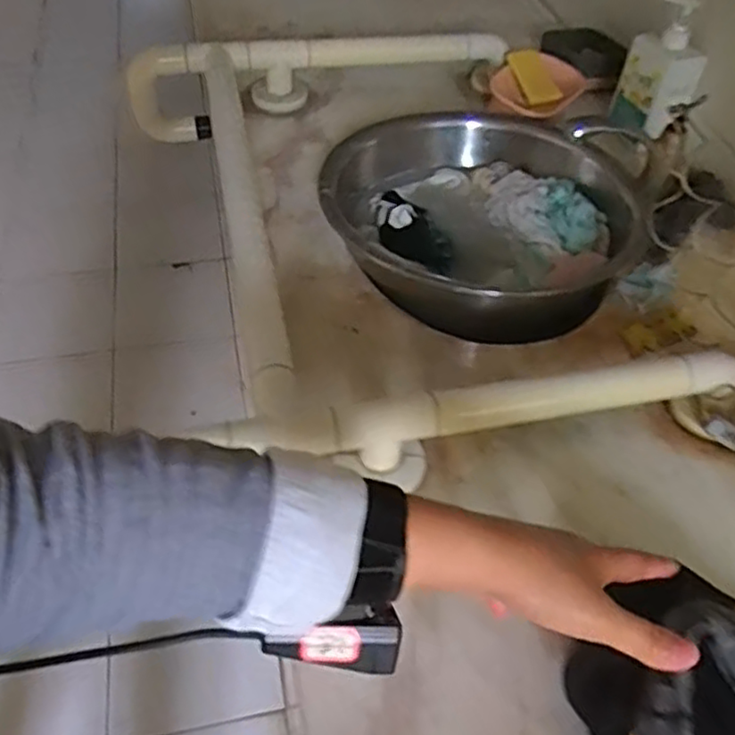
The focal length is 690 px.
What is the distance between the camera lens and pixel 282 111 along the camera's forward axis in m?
0.916

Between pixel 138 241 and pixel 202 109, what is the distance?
3.877 feet

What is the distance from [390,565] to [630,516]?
0.343 m

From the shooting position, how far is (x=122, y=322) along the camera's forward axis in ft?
6.520

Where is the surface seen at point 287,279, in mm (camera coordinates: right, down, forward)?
(-80, -89, 694)

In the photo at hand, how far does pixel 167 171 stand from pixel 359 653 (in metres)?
1.772

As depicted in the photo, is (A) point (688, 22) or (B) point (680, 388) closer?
(B) point (680, 388)

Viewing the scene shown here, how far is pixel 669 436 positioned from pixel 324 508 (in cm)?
43.0

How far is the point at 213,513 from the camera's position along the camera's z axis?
0.280m

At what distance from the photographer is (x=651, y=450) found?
0.606 m

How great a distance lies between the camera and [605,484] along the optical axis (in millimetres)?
591

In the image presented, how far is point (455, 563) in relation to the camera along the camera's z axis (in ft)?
1.072

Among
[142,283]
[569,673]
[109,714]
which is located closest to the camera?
[569,673]

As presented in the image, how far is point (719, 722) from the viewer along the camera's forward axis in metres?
0.384

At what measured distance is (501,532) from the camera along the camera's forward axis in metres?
0.344

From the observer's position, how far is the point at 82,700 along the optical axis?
3.788 feet

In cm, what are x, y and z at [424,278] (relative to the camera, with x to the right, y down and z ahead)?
(5.3, -8.2, 63.8)

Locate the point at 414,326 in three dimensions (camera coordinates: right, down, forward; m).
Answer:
(0.046, -0.040, 0.681)

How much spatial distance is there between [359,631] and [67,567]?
0.144 m

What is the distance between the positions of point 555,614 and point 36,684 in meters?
1.099

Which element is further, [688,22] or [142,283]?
[142,283]

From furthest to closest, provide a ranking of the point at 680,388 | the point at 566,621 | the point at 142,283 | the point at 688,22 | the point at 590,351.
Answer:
the point at 142,283, the point at 688,22, the point at 590,351, the point at 680,388, the point at 566,621

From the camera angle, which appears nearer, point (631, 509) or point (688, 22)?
point (631, 509)
